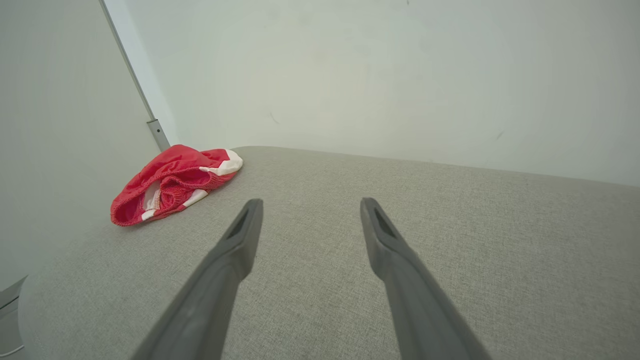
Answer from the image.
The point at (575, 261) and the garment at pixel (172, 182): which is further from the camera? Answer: the garment at pixel (172, 182)
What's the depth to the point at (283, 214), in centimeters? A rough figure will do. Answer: roughly 30 cm
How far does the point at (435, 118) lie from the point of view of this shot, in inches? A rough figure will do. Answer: roughly 20 in
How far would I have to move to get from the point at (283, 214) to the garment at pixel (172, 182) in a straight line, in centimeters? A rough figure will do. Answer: roughly 19 cm
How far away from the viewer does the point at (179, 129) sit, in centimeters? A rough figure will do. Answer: roughly 102 cm
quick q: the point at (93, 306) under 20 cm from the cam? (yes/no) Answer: no
